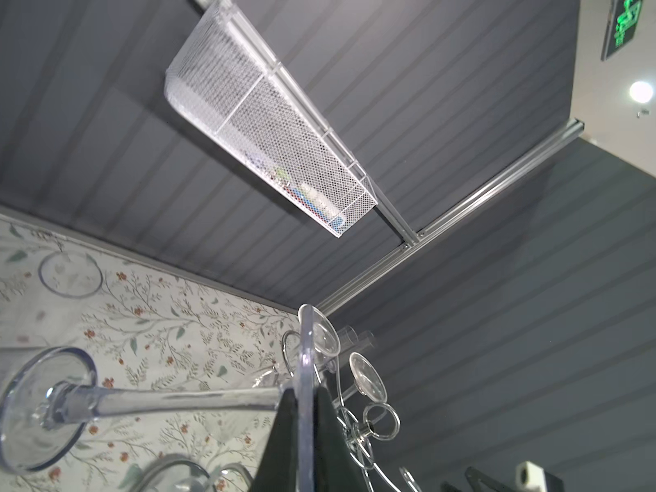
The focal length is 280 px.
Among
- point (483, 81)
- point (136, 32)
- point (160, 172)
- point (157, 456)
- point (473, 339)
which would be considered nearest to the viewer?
point (136, 32)

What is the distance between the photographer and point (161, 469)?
388mm

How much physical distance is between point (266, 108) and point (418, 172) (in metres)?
0.48

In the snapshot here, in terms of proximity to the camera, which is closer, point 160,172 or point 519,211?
point 160,172

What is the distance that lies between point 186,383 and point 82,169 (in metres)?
0.40

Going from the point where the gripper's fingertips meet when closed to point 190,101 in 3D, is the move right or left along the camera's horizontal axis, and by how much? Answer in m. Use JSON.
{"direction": "left", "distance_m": 0.158}

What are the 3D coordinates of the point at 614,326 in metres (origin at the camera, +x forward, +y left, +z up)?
(0.626, -0.589, -0.155)

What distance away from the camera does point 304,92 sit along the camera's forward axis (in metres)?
0.48

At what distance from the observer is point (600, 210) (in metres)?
0.71

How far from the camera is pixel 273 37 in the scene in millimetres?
412

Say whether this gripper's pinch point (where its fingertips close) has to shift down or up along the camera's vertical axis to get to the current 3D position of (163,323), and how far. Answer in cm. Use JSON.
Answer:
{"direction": "down", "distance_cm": 9.6}

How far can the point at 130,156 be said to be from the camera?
0.45 m

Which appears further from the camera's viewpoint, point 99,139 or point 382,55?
point 382,55

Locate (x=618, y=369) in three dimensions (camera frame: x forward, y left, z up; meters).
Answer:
(0.601, -0.573, -0.230)

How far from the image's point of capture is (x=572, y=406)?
615 mm

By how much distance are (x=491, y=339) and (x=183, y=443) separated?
0.72 meters

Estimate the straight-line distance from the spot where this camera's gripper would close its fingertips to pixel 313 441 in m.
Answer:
0.02

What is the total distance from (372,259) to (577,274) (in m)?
0.50

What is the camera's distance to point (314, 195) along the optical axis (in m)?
0.50

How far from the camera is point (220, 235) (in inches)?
25.36

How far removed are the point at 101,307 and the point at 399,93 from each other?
2.175 feet

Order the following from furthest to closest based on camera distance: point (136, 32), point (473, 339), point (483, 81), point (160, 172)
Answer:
point (473, 339), point (483, 81), point (160, 172), point (136, 32)

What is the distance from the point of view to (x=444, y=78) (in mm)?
564

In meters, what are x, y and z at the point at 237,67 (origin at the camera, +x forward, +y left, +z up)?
(0.311, 0.107, 0.194)

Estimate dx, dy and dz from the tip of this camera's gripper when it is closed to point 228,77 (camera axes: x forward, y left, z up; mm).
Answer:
(223, 109, 237)

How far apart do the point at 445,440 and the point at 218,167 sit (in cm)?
80.0

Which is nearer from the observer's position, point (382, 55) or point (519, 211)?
point (382, 55)
